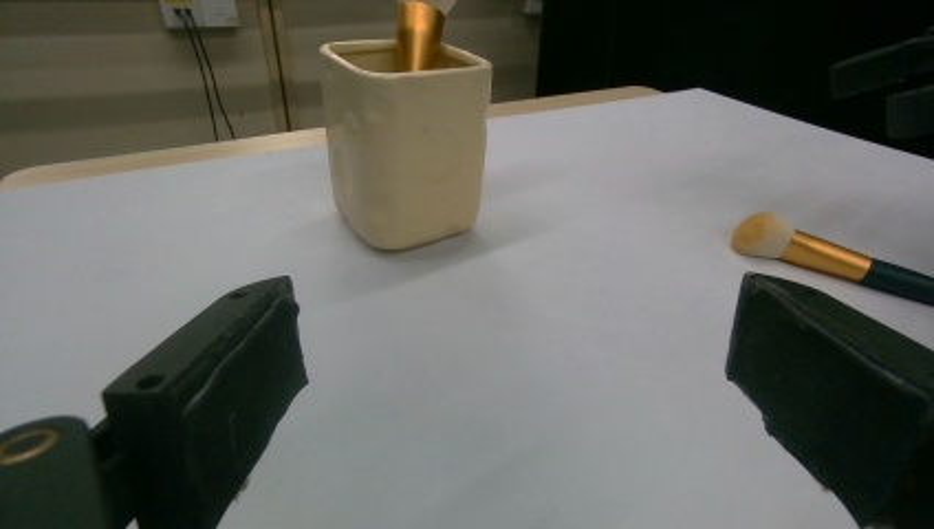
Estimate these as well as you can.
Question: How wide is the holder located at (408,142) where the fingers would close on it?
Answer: Just about 94 mm.

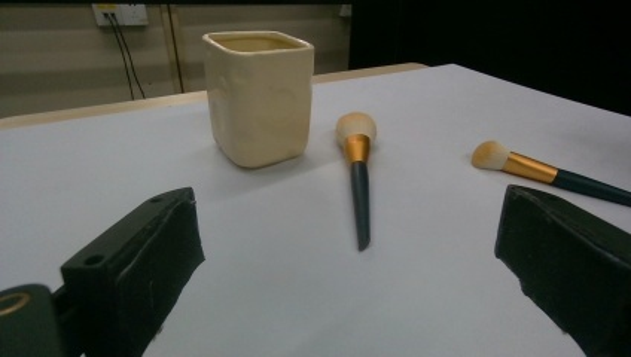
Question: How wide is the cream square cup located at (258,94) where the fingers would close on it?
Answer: Just about 97 mm.

